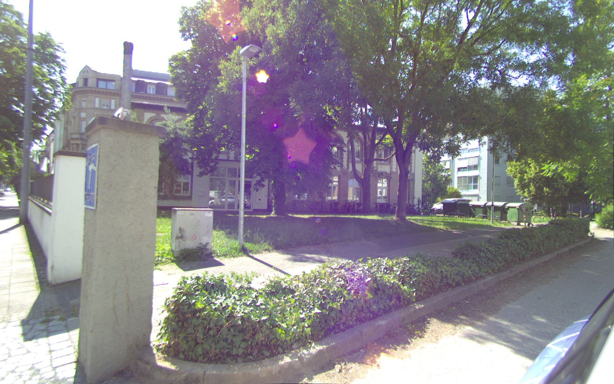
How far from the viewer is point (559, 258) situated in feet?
27.4

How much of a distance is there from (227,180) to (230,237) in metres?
16.4

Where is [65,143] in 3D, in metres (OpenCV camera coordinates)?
(-42.86, -7.86, 57.31)

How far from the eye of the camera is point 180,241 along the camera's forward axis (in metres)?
6.50

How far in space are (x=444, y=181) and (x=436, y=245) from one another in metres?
38.7

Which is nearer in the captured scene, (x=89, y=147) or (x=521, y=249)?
(x=521, y=249)

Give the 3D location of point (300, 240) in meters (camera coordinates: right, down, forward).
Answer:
(-0.07, 1.41, 8.88)

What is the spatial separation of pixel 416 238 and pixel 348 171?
1854cm

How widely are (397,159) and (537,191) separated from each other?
94.9ft

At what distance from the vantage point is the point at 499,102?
772 centimetres

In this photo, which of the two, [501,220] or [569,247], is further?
[501,220]

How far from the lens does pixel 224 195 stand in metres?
23.9

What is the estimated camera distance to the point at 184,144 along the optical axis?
21.0 metres

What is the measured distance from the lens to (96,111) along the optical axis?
47.6 meters

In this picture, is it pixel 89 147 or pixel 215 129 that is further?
pixel 89 147

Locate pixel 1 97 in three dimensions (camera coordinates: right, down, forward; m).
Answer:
(-19.84, -5.76, 20.88)

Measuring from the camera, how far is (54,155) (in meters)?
69.1

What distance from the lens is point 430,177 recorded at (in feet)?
145

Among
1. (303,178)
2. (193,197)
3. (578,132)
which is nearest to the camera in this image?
(578,132)

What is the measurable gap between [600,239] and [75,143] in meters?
57.9

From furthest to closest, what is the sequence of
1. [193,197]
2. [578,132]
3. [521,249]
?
[193,197] → [578,132] → [521,249]

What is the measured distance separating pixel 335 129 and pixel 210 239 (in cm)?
2201

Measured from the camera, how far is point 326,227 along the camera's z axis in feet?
40.6
